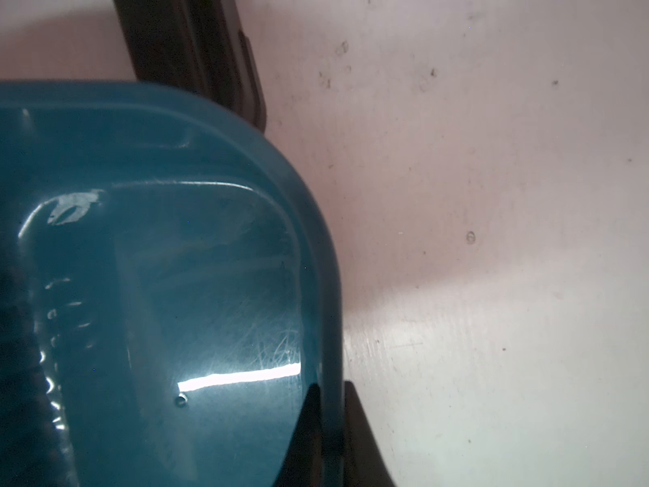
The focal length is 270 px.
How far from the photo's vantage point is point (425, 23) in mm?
119

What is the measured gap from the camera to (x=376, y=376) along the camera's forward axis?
14.5 cm

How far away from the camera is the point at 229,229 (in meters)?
0.12

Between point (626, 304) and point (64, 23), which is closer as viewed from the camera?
point (64, 23)

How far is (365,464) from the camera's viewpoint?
61 mm

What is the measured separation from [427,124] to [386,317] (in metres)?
0.09

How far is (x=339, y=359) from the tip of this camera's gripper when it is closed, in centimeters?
2.5

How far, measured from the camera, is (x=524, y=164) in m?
0.13

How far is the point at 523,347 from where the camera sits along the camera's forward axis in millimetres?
143

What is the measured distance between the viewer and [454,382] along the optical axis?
146mm

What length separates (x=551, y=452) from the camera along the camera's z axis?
15.5 cm

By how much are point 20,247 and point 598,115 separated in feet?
0.89

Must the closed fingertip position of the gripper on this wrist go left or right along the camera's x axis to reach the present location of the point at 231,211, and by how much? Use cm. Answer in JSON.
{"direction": "left", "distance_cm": 4.4}

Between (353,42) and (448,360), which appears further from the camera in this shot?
(448,360)

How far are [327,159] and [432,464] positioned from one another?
0.17 m

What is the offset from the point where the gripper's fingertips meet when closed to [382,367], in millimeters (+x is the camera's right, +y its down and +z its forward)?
(28, 11, 49)

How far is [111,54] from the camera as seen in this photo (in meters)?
0.12

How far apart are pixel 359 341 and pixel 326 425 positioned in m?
0.07

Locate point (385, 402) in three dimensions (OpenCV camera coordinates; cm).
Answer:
(3.3, 8.0, 14.7)

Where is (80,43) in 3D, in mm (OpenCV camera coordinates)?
(-103, -79, 117)

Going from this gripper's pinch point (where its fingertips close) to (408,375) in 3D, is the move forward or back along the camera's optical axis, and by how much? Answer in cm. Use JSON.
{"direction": "forward", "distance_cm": 5.0}

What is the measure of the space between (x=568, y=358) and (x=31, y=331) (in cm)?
27.0

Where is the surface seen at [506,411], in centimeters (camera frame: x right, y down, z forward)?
(10.1, 8.7, 15.0)

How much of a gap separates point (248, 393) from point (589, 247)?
0.606 ft
